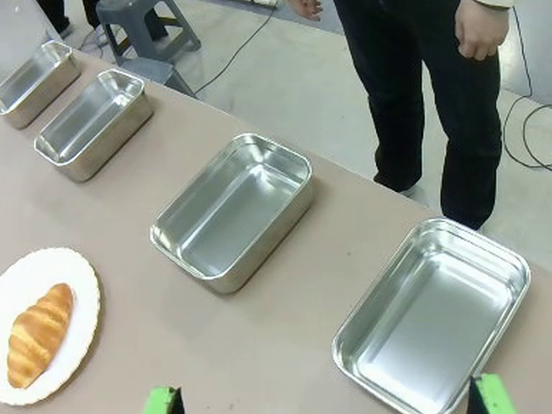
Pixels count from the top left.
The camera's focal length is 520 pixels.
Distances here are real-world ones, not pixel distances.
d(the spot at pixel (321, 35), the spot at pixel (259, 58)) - 30 cm
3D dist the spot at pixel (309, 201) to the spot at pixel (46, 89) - 60 cm
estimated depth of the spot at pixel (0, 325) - 64 cm
